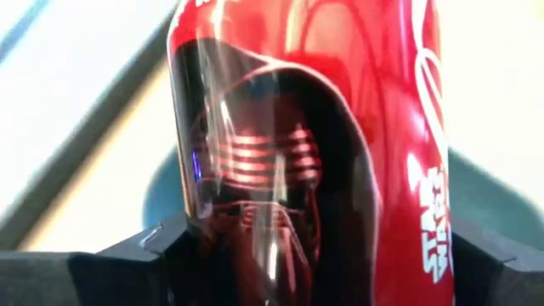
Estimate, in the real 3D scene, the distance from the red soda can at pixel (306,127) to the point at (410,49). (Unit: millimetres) 30
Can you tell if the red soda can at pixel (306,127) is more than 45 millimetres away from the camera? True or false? True.
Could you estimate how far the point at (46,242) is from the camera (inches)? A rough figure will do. 9
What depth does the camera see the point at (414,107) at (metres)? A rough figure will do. 0.06
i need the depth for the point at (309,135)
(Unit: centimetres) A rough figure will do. 6
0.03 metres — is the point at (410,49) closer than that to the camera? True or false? False.
